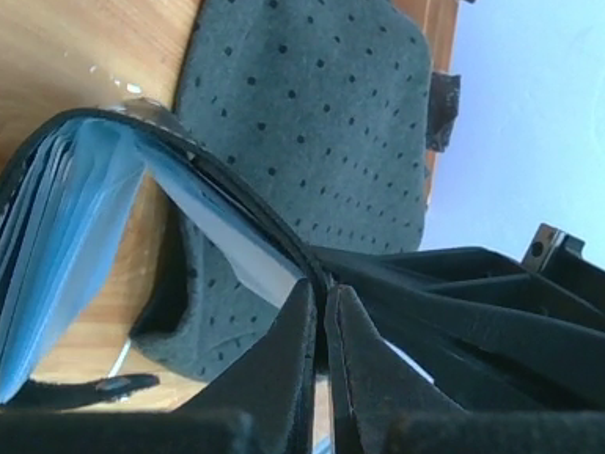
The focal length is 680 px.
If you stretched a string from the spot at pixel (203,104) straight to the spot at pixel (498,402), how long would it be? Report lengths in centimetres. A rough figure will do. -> 17 cm.
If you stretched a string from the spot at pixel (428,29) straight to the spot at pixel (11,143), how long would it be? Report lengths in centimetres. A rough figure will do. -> 51 cm.
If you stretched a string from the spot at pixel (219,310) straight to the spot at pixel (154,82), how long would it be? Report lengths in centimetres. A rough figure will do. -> 13 cm.
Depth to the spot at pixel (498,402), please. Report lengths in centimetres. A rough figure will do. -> 20 cm.
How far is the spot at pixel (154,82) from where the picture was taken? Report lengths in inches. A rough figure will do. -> 10 in.
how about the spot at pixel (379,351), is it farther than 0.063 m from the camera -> Yes.
